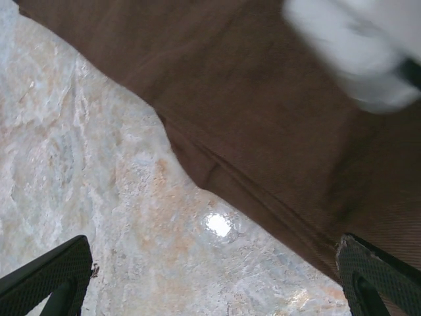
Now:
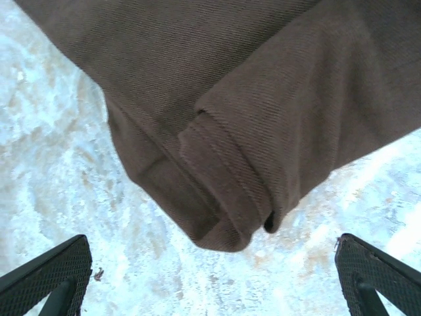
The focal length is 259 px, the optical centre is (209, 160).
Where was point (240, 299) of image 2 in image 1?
[127, 272]
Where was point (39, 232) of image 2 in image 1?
[10, 195]
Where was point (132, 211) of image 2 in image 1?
[74, 190]
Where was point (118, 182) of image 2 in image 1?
[70, 167]
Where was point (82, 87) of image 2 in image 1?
[66, 99]
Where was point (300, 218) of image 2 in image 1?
[176, 215]
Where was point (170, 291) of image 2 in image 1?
hidden
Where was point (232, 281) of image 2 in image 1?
[125, 256]
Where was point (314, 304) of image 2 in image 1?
[174, 284]
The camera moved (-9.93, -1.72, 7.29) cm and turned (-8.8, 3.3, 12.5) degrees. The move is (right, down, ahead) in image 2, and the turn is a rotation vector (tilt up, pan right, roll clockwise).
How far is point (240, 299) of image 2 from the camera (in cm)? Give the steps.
In image 1: (127, 272)
Lens distortion: small
Without the rotation = (127, 272) rotated by (8.8, -3.3, -12.5) degrees = (137, 245)
Parallax in x = 137 − 240 = -103 px
Pixels from centre = 137 − 209 = -72 px
Depth = (focal length × move right − pixels from centre × move ahead) / parallax = (259 × (-9.93) − (-72) × 7.29) / (-103) = (-2571.87 − (-524.88)) / (-103) = -2046.99 / (-103) = 19.9 cm
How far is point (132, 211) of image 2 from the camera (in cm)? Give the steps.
In image 1: (74, 190)
Lens distortion: small
Without the rotation = (74, 190) rotated by (8.8, -3.3, -12.5) degrees = (62, 181)
Parallax in x = 62 − 132 = -70 px
Pixels from centre = 62 − 209 = -147 px
Depth = (focal length × move right − pixels from centre × move ahead) / parallax = (259 × (-9.93) − (-147) × 7.29) / (-70) = (-2571.87 − (-1071.63)) / (-70) = -1500.24 / (-70) = 21.4 cm
